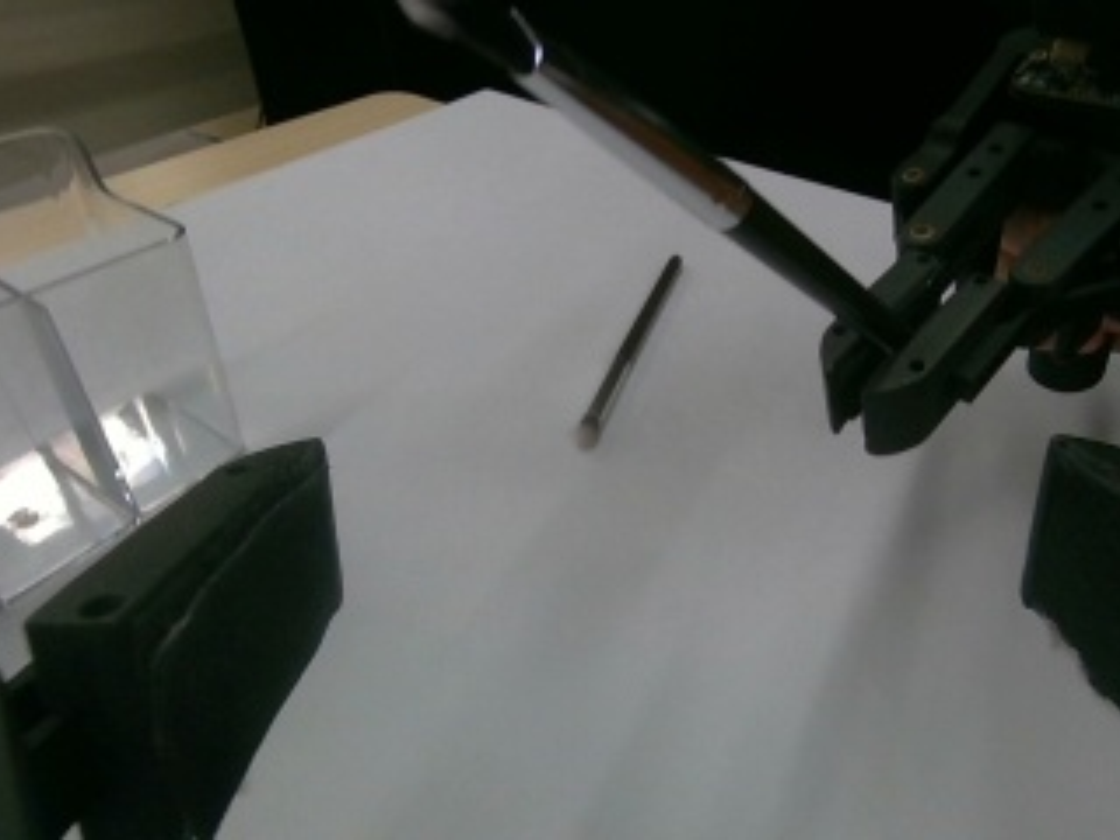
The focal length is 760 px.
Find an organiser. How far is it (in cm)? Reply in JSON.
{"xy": [47, 411], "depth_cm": 20.0}
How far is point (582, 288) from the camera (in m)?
0.375
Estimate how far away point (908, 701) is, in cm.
21.5
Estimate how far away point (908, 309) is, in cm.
16.5
